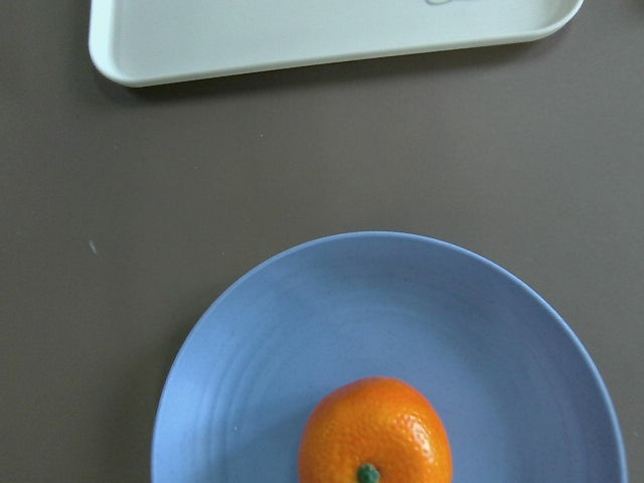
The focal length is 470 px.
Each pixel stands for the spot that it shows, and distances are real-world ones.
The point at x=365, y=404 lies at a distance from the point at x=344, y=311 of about 57 mm.
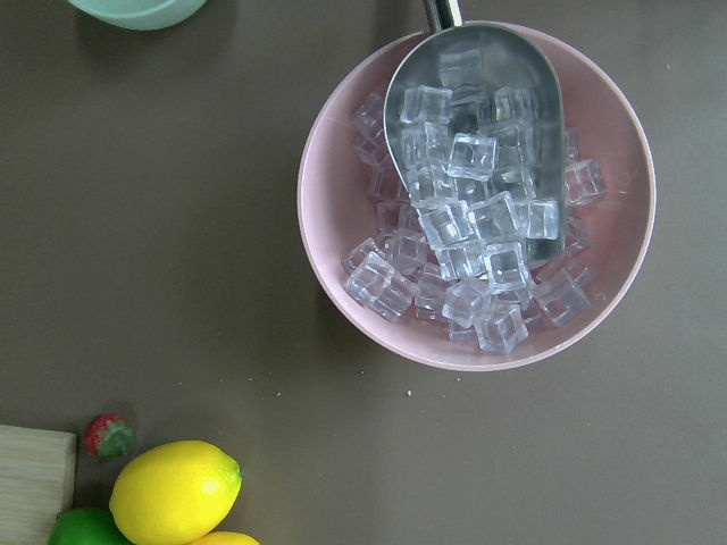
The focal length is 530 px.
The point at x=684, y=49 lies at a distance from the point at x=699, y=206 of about 117 mm.
